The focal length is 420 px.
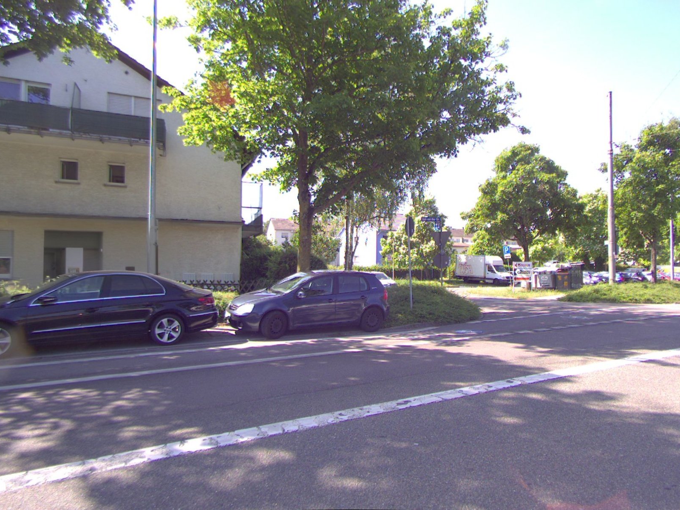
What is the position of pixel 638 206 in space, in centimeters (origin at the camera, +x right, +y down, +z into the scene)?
(1591, -248, 2168)

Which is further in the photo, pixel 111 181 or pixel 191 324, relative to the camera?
pixel 111 181

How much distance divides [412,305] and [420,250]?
115 feet

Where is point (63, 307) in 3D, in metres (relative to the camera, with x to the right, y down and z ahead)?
(-4.99, 0.92, 7.75)

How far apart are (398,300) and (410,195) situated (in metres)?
10.4

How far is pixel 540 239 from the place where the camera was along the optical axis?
181 feet

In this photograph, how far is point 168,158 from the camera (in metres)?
17.8

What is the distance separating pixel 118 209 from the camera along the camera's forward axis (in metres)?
17.1

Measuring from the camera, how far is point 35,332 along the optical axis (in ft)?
24.7

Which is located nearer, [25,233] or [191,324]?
[191,324]

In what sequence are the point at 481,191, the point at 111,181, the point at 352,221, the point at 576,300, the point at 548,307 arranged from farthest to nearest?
1. the point at 481,191
2. the point at 352,221
3. the point at 576,300
4. the point at 111,181
5. the point at 548,307

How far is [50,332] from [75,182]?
11.0 m

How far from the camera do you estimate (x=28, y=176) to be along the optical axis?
16.1 meters

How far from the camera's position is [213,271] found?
18315mm

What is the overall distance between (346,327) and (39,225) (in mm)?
13024

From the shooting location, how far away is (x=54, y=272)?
16.4 meters

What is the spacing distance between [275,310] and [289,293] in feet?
1.63

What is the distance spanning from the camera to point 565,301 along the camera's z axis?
1794cm

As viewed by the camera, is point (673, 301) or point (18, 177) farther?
point (673, 301)

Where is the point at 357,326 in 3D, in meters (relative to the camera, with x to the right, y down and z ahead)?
(0.45, 1.77, 10.79)

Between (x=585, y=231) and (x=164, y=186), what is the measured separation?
59.9 meters

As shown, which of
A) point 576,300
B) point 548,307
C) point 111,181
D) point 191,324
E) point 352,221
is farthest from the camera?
point 352,221

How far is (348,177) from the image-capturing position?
13.0 m
